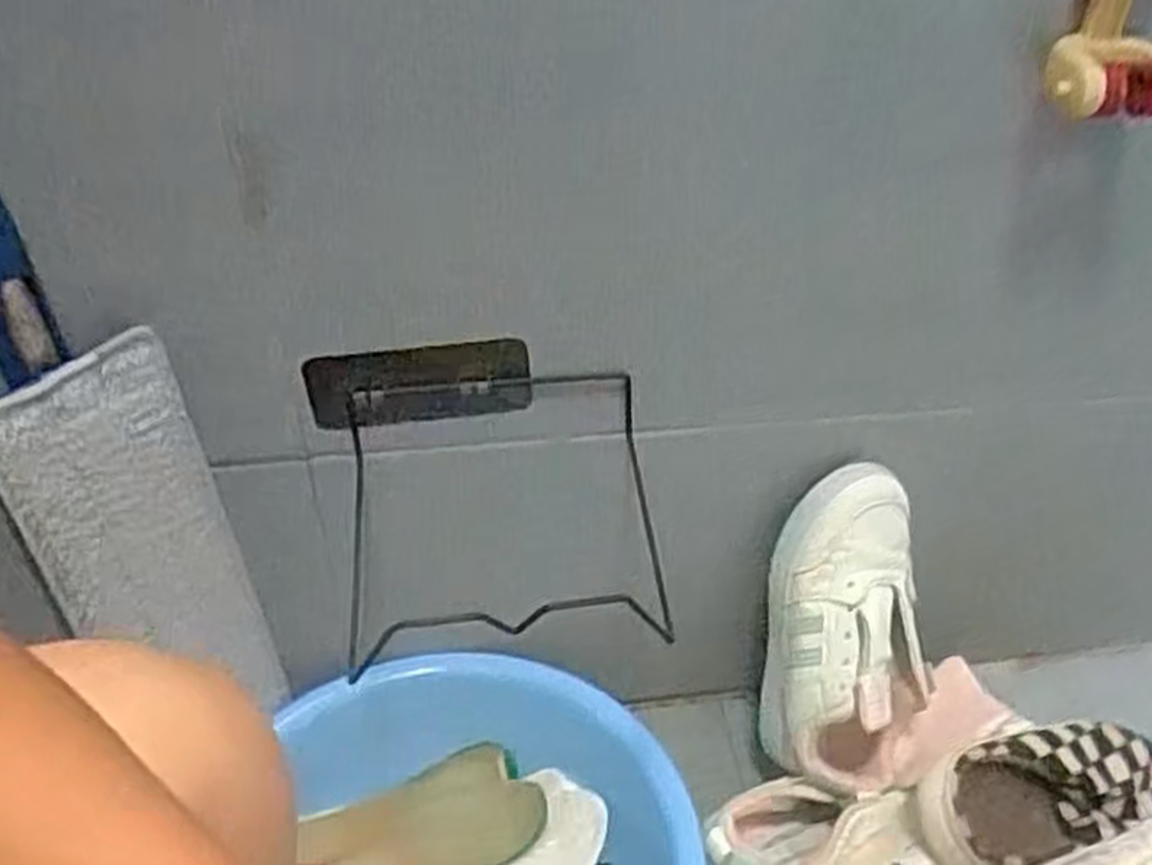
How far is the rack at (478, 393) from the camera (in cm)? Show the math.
Edges: (314, 423), (632, 384)
True size across the view ≈ 21.7 cm
Apparent size = sqrt((632 - 314)^2 + (423 - 384)^2) = 320 px
Focal length ≈ 1060 px
Distance from the camera = focal length * true size / apparent size = 1060 * 21.7 / 320 = 71.9 cm
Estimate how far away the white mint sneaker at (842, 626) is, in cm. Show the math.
Edges: (863, 461), (840, 793)
True size across the view ≈ 23.4 cm
Apparent size = sqrt((863 - 840)^2 + (793 - 461)^2) = 333 px
Distance from the camera = focal length * true size / apparent size = 1060 * 23.4 / 333 = 74.5 cm
